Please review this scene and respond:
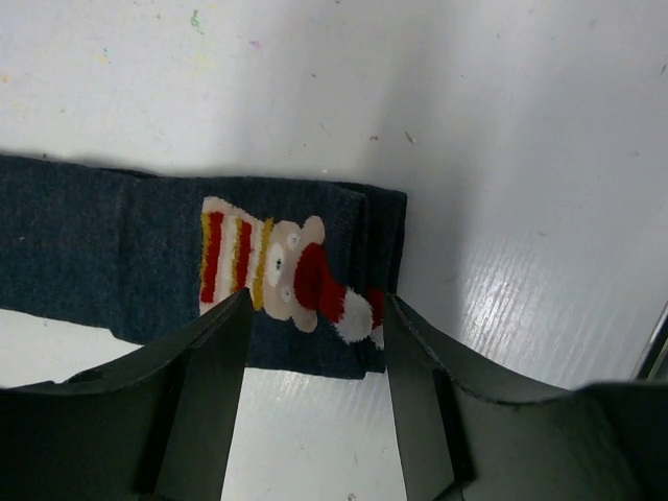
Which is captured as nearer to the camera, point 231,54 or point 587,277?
point 587,277

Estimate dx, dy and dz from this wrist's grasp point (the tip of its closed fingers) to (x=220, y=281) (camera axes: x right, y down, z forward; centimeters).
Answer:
(-4.2, -0.6, 2.7)

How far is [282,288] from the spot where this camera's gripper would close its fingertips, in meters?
0.027

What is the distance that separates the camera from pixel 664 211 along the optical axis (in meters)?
0.145

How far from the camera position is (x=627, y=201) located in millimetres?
147

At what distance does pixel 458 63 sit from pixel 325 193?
0.071m

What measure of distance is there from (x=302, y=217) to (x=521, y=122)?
0.091 m

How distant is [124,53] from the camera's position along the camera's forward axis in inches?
7.30

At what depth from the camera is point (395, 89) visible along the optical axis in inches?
6.32

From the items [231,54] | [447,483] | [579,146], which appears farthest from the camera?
[231,54]

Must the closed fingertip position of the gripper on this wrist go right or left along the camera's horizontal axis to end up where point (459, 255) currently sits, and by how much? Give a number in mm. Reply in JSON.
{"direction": "right", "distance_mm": 57}

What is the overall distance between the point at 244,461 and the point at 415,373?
0.144m

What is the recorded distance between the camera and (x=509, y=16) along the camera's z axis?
0.486 ft

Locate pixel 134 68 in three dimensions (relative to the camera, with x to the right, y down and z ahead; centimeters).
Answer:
(-9.1, -8.5, 18.5)

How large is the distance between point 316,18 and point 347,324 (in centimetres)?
12.3

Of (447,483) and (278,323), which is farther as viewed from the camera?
(278,323)

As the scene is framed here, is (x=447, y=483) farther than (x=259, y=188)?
No

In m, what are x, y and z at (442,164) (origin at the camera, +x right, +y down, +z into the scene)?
(0.043, -0.035, 0.160)

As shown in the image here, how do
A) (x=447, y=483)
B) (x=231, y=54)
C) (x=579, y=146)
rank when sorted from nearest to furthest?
(x=447, y=483)
(x=579, y=146)
(x=231, y=54)

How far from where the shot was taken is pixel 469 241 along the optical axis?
162 millimetres

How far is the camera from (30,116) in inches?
7.94

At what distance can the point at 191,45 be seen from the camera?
0.177m

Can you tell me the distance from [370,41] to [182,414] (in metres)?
0.147

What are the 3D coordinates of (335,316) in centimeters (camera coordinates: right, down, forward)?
(0.1, 2.5, 15.9)

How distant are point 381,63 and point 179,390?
13.9 cm

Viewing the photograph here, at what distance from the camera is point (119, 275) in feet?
0.615

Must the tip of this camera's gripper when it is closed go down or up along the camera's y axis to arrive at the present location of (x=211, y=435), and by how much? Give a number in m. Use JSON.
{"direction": "down", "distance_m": 0.029}
